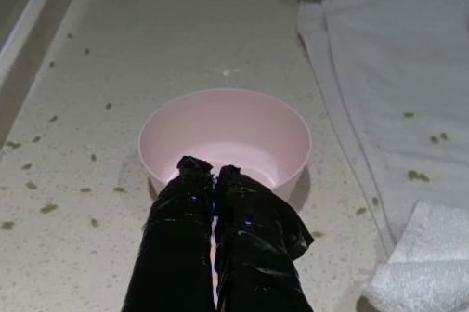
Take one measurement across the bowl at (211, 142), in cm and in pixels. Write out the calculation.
True size ≈ 12.0 cm
Opposite edges: (138, 137), (310, 149)
Size in the image = √((310 − 138)² + (149 − 137)²) = 172 px
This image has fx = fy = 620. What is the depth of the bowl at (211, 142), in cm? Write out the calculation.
Depth = focal length × true size ÷ size in the image = 620 × 12.0 ÷ 172 = 43.3 cm
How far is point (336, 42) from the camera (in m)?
0.556
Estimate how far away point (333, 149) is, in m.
0.468
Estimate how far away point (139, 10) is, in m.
0.633
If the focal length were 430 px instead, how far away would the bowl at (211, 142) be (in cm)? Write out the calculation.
Depth = focal length × true size ÷ size in the image = 430 × 12.0 ÷ 172 = 30.0 cm
